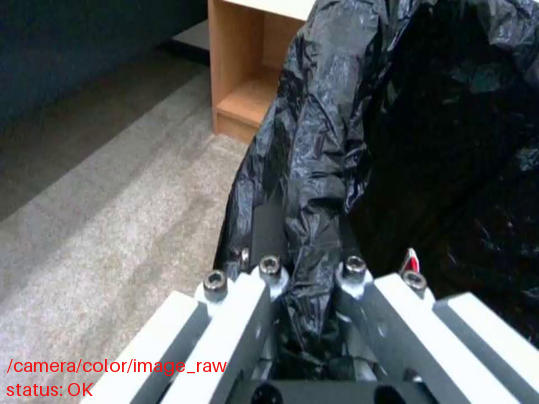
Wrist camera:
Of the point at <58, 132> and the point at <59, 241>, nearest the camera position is the point at <59, 241>.
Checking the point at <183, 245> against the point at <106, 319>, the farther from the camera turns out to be the point at <183, 245>.
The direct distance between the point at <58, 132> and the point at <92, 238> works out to 14 inches.
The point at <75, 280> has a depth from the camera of 19 inches.
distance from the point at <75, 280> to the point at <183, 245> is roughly 7 inches
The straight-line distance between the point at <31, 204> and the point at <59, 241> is 5 inches.
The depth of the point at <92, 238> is 21 inches.
